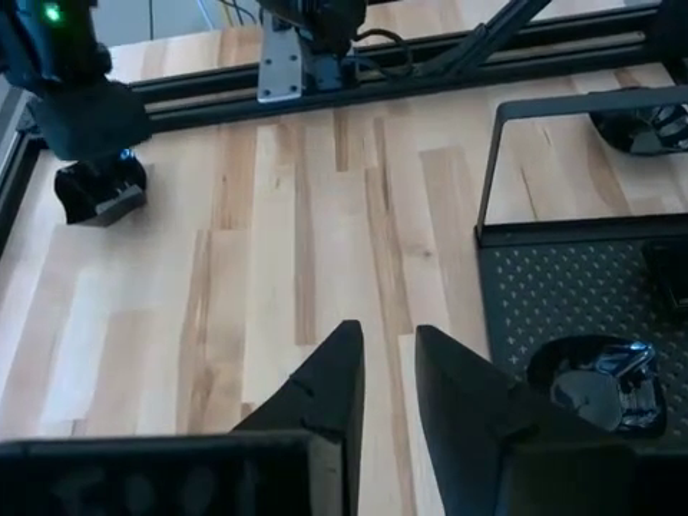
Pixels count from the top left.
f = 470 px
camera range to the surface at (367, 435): 13.7 inches
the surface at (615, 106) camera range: 11.2 inches
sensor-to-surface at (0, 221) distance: 19.4 inches
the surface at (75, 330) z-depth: 16.9 inches
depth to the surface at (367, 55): 21.1 inches
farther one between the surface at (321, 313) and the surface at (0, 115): The surface at (0, 115)
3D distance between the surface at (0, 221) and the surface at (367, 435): 17.4 inches
